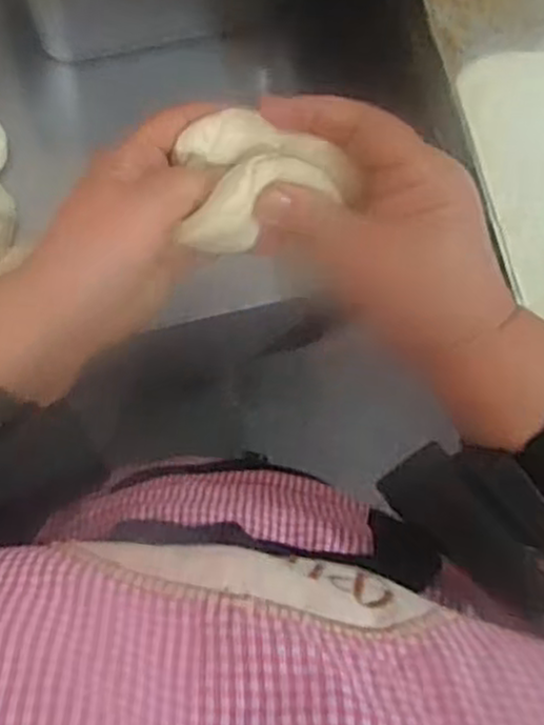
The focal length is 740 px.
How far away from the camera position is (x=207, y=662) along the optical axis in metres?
0.224

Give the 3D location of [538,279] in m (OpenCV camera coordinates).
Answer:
(0.155, -0.056, 0.481)

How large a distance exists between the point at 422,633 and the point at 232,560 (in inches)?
2.39

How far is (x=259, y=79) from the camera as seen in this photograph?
599mm

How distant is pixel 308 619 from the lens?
242mm

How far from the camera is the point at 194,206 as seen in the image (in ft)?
1.010

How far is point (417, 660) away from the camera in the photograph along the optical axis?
244 millimetres

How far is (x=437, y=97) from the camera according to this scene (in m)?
0.478

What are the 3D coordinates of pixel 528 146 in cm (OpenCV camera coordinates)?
(16.1, -14.5, 50.0)

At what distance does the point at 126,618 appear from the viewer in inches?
9.03

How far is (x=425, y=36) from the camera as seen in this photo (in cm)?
47.2

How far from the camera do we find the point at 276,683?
220 millimetres

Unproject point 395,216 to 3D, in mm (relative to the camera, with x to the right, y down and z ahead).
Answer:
(47, -62, 306)
